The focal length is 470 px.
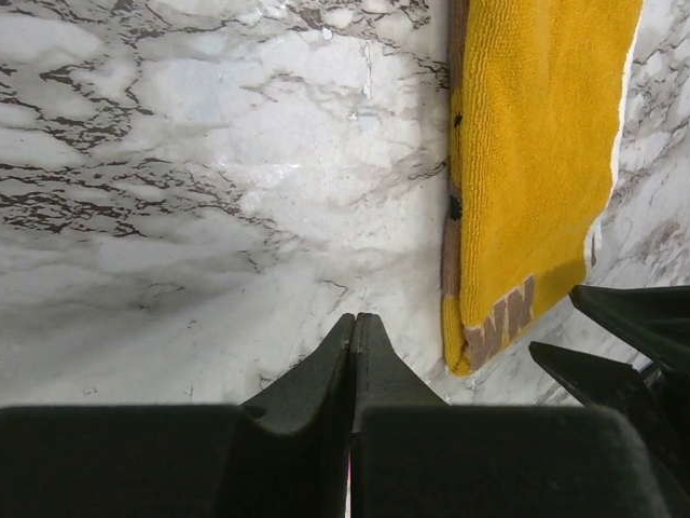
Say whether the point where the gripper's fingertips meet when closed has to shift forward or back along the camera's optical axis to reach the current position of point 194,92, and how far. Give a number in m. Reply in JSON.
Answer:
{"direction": "back", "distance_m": 0.023}

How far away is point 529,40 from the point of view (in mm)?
166

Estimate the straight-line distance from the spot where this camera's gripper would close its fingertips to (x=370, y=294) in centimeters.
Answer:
5.1

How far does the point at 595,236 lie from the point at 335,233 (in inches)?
8.59

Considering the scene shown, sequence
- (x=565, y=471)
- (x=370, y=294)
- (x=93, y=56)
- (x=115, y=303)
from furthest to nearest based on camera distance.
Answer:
(x=370, y=294) > (x=115, y=303) > (x=93, y=56) > (x=565, y=471)

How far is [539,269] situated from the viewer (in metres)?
0.255

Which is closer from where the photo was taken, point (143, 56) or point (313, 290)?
point (143, 56)

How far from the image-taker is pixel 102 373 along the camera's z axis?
0.469 feet

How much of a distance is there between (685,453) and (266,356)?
0.228 meters

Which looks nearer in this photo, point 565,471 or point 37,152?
point 565,471

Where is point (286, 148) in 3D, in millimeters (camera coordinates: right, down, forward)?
(-18, -35, 149)

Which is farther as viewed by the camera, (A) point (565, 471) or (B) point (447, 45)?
(B) point (447, 45)

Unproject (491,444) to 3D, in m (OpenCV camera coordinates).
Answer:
(0.010, 0.013, 0.032)

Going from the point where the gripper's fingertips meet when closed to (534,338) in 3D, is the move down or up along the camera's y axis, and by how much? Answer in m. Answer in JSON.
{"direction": "down", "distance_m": 0.036}

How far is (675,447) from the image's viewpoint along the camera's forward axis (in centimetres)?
23.3

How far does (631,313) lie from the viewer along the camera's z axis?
0.231 m

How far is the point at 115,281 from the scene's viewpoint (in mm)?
134

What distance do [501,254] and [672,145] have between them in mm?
229

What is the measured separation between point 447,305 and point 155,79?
0.533 feet

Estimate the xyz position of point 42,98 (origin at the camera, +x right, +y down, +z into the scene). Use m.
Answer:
(-0.067, -0.036, 0.109)

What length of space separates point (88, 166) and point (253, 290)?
0.064m

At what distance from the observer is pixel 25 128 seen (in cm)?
10.9

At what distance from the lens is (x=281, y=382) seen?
0.091 meters

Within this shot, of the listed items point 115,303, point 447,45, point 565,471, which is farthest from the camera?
point 447,45

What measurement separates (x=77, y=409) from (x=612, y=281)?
1.365 ft

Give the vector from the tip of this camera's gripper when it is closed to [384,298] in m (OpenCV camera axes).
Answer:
(0.014, -0.003, 0.057)

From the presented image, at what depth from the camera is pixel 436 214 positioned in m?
0.204
